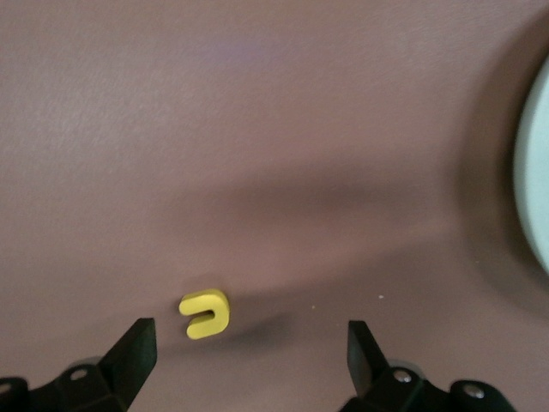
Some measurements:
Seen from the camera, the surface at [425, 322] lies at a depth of 20 cm.
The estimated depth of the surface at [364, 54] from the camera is 17 cm.
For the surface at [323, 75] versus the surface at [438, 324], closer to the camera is the surface at [323, 75].
